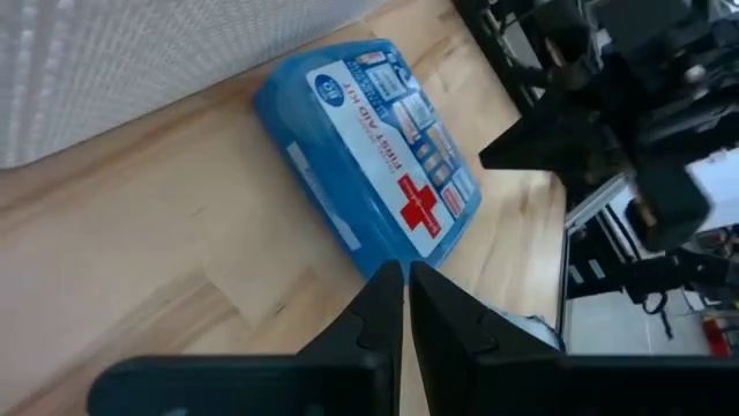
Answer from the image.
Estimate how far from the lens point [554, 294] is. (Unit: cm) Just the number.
45.1
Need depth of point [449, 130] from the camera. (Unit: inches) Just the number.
16.0
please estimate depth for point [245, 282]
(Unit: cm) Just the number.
18.3
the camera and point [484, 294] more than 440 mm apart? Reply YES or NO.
NO
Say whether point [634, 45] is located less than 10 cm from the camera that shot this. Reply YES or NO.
NO
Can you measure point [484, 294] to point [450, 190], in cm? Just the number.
11.9
